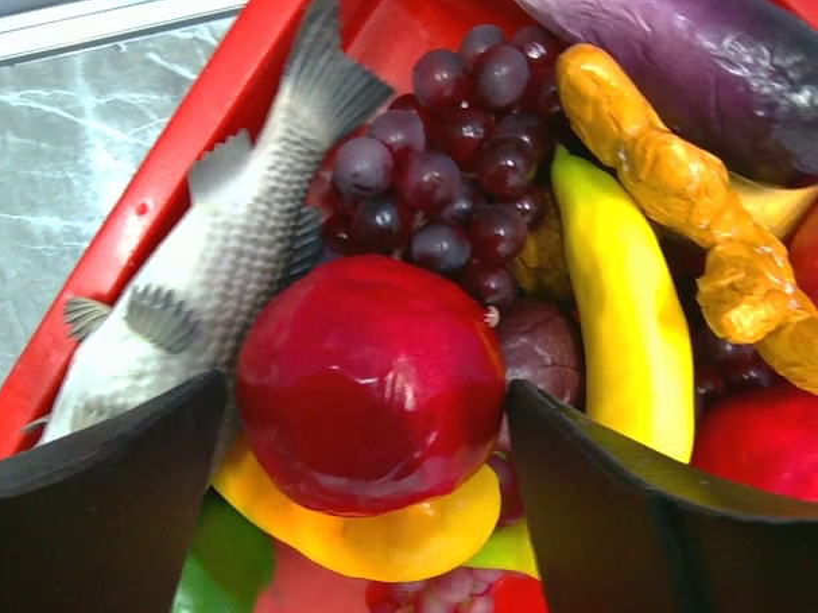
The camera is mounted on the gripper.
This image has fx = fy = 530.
> During a right-to-left gripper sweep in the camera's view, is the grey scaly fish located at (212, 282) reached before or after the gripper's present spot?
A: after B: before
A
> Suppose the arm on whichever side of the frame is closer handles the grey scaly fish located at (212, 282). Is that the right-side arm?
A: no B: yes
A
> If a printer prints this photo starting from its bottom edge, which of the dark red tomato located at (360, 383) or the grey scaly fish located at (212, 282) gets printed first?
A: the dark red tomato B: the grey scaly fish
A
> Suppose the yellow pepper located at (387, 538) got nudged directly toward the yellow banana located at (623, 309). Would it move to the left or right in the image?
A: left B: right
B
> If the camera were centred on the yellow banana located at (623, 309) and should pan to centre the dark red tomato located at (360, 383), which pan direction would be an error, left or right?
A: left B: right
B
> For a grab at the centre of this view, which way should the robot correct to get the dark purple aubergine located at (724, 66), right or left?
A: right B: left
A
